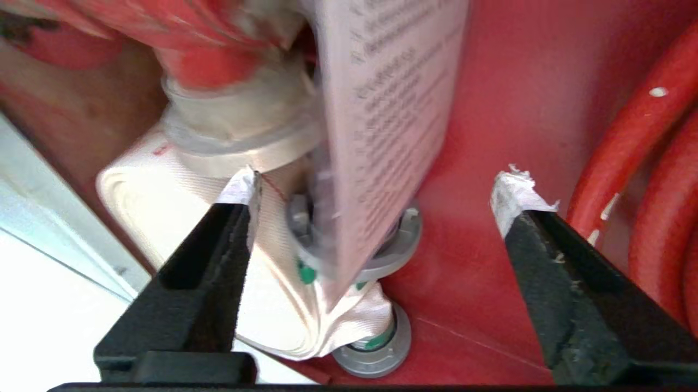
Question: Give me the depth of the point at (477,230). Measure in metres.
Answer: Approximately 0.314 metres.

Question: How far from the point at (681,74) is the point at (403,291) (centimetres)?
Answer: Approximately 35.6 centimetres.

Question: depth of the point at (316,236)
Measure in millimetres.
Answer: Approximately 255 millimetres.

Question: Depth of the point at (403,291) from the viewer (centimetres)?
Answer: Approximately 44.2 centimetres.

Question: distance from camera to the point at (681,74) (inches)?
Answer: Approximately 5.1 inches.

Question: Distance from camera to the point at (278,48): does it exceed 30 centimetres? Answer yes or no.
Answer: No.

